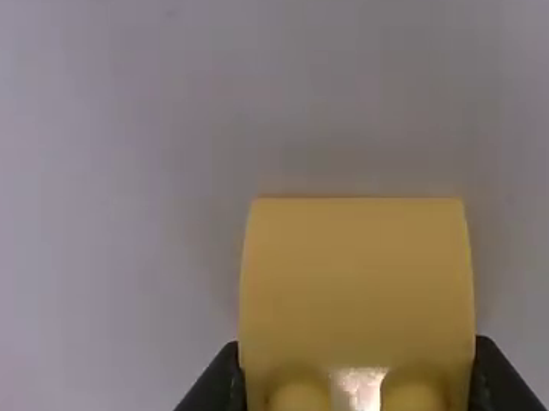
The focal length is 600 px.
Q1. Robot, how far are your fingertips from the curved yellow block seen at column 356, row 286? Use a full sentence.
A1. The gap between the jaw tips and the curved yellow block seen at column 356, row 286 is about 2.2 centimeters.

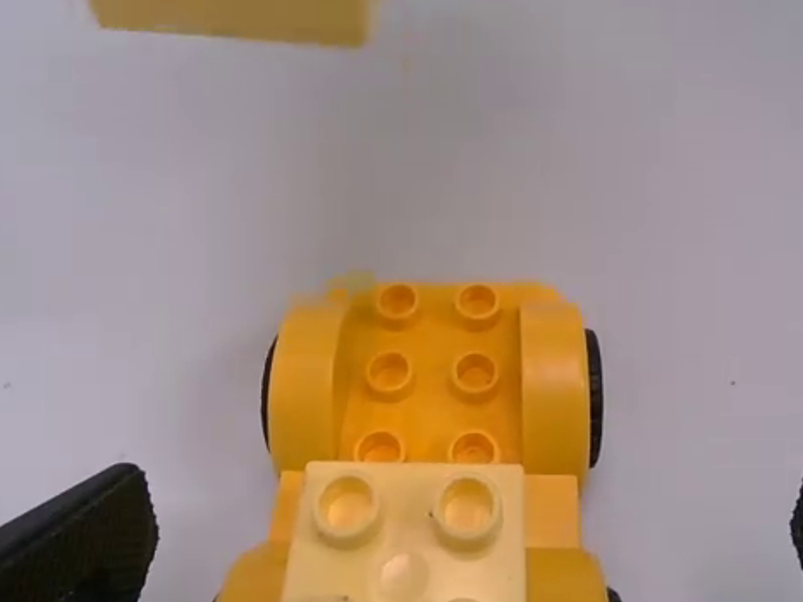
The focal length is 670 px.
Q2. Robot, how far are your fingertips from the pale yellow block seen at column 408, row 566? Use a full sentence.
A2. The gap between the jaw tips and the pale yellow block seen at column 408, row 566 is about 1.3 centimeters.

